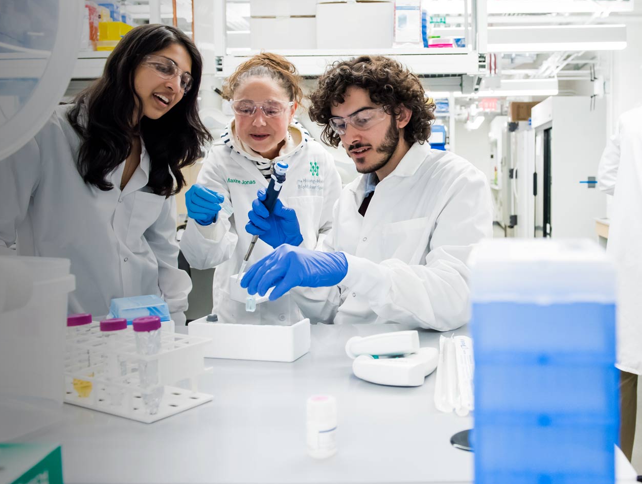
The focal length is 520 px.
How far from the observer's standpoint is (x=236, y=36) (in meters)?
4.47

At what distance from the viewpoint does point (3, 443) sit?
1.93 feet

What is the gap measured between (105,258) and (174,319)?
338 millimetres

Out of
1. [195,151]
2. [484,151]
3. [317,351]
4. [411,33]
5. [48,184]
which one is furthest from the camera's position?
[484,151]

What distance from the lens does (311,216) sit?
7.43 ft

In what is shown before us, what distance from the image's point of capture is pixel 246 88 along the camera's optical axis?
2064 mm

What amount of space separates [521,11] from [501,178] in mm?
6119

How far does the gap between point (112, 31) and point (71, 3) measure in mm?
1997

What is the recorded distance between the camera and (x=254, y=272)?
4.38 feet

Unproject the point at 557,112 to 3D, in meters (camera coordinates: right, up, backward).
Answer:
(2.91, 1.59, -6.39)

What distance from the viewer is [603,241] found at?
491 cm

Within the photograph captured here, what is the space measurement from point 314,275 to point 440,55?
1.43 metres

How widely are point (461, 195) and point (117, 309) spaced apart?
1042mm

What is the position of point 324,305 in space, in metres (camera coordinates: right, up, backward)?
(0.02, -0.24, -2.02)

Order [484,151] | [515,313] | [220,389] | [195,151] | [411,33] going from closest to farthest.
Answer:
[515,313], [220,389], [195,151], [411,33], [484,151]

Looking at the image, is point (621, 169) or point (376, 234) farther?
point (621, 169)

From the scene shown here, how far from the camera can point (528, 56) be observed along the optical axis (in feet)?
27.3

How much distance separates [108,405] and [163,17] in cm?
336

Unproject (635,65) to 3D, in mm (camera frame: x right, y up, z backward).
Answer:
(3804, 2135, -6279)

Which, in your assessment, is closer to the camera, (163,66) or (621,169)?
(163,66)

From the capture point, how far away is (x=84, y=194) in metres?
1.71

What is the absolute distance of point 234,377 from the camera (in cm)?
116

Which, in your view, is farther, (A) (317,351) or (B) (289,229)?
(B) (289,229)
